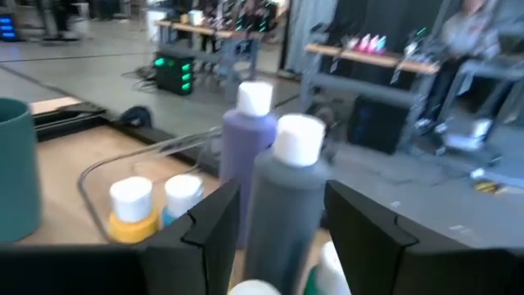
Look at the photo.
- what's the x/y/z offset of the lilac bottle from the fingertips in m? camera axes: x right, y up, z backward
= -0.019, 0.037, -0.110
